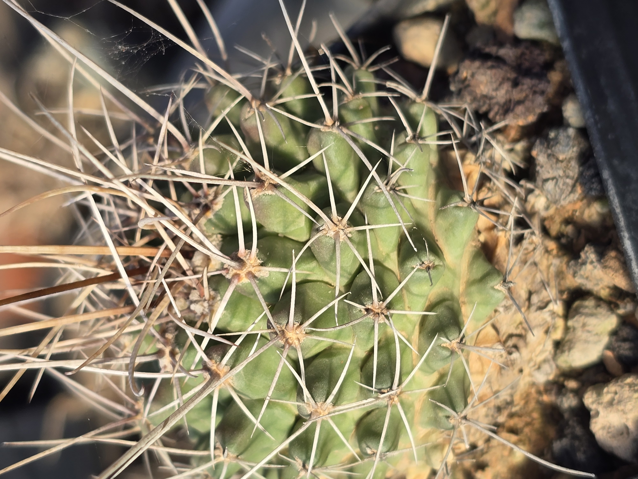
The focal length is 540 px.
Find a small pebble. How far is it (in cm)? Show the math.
Pixel: (425, 43)
Opposite edges: (394, 27), (460, 59)
Apparent size = sqrt((460 - 394)^2 + (59 - 27)^2) = 73 px
True size ≈ 1.0 cm
Distance from the camera = focal length * true size / apparent size = 540 * 1.0 / 73 = 7.4 cm
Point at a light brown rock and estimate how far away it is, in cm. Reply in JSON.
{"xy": [586, 334], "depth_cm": 6.0}
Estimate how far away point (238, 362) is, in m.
0.053
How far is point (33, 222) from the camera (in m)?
0.081
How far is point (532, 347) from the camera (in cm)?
6.4
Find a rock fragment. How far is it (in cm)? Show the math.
Pixel: (505, 82)
Opposite edges: (454, 77), (549, 86)
Apparent size = sqrt((549 - 454)^2 + (86 - 77)^2) = 95 px
True size ≈ 1.2 cm
Distance from the camera = focal length * true size / apparent size = 540 * 1.2 / 95 = 6.8 cm
